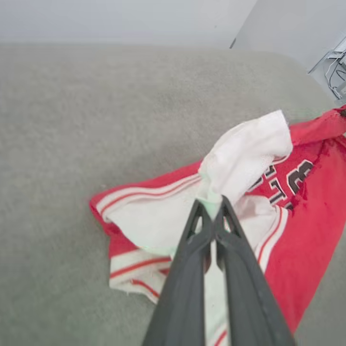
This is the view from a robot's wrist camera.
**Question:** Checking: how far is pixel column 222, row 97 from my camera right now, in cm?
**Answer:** 33.2 cm

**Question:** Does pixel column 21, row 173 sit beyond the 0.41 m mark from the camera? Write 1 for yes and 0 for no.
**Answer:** 0

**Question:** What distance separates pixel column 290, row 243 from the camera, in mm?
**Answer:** 220 mm

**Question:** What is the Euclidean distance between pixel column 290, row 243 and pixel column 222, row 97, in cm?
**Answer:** 21.5 cm

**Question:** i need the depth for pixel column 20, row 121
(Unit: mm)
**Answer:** 225 mm

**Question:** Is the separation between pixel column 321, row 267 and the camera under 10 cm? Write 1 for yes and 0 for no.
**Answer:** 0

